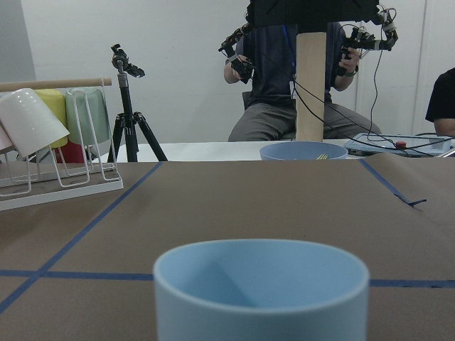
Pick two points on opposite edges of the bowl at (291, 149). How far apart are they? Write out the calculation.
Actual size ≈ 19.9 cm
Edges: (259, 151), (346, 149)
Size in pixels = √((346 - 259)² + (151 - 149)²) = 87 px
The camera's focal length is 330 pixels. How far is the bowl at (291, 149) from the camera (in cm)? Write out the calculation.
Distance = focal length · actual size / size in pixels = 330 · 19.9 / 87 = 75.5 cm
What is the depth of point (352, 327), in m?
0.132
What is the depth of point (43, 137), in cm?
47.0
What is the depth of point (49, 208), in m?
0.475
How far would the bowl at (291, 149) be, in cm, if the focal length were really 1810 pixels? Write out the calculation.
Distance = focal length · actual size / size in pixels = 1810 · 19.9 / 87 = 414.0 cm
